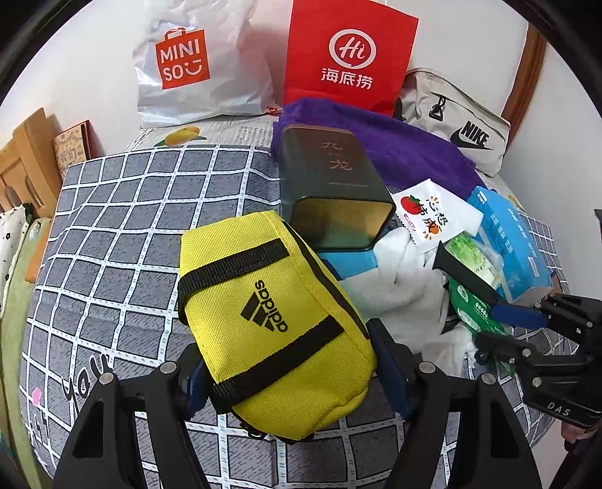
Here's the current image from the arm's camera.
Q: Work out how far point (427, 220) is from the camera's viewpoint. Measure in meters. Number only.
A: 0.187
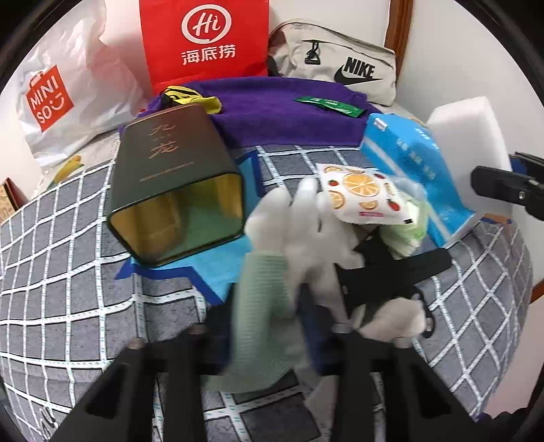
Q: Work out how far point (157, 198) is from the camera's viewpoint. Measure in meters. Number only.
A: 0.091
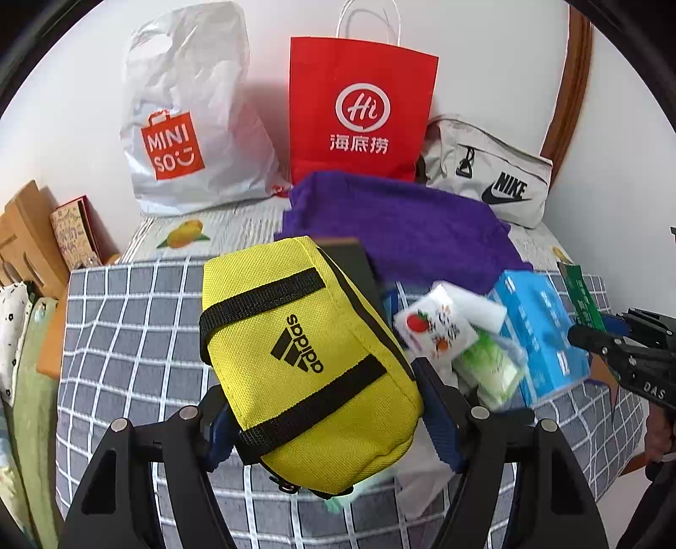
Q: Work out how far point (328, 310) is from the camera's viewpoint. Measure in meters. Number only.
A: 0.109
